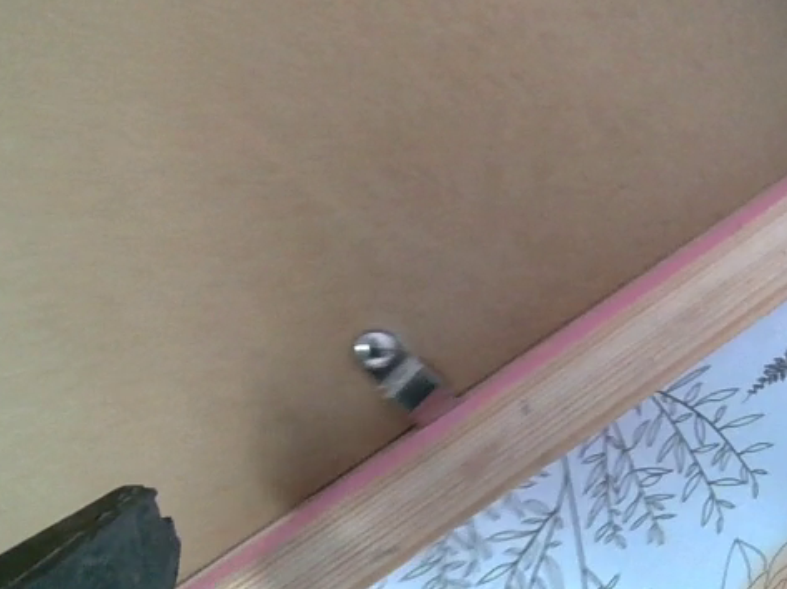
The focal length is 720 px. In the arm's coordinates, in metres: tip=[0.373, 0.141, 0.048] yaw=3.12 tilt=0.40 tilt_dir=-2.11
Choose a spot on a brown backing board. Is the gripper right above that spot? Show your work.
Brown backing board: at (205, 117)
Where the gripper would land: (454, 454)
Error right in the picture ≈ -0.039 m
Error up in the picture ≈ 0.057 m
Picture right, in the arm's axes = (cos(yaw), sin(yaw)) = (cos(3.12), sin(3.12)) = (-1.000, 0.022)
Picture up, in the arm's axes = (-sin(yaw), cos(yaw)) = (-0.022, -1.000)
Move = error right * picture right + error up * picture up = -0.039 * (-1.000, 0.022) + 0.057 * (-0.022, -1.000) = (0.038, -0.058) m
Target = tip + move = (0.373, 0.141) + (0.038, -0.058) = (0.411, 0.083) m
Length of the move = sqrt(0.038^2 + (-0.058)^2) = 0.069 m
Lined up (within 0.02 m)? 0.069 >= 0.02, so no
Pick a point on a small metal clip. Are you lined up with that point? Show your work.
Small metal clip: at (396, 370)
Where the gripper would land: (454, 454)
Error right in the picture ≈ -0.008 m
Error up in the picture ≈ 0.014 m
Picture right, in the arm's axes = (cos(yaw), sin(yaw)) = (cos(3.12), sin(3.12)) = (-1.000, 0.022)
Picture up, in the arm's axes = (-sin(yaw), cos(yaw)) = (-0.022, -1.000)
Move = error right * picture right + error up * picture up = -0.008 * (-1.000, 0.022) + 0.014 * (-0.022, -1.000) = (0.008, -0.014) m
Target = tip + move = (0.373, 0.141) + (0.008, -0.014) = (0.381, 0.127) m
Length of the move = sqrt(0.008^2 + (-0.014)^2) = 0.016 m
Lined up (within 0.02 m)? 0.016 < 0.02, so yes
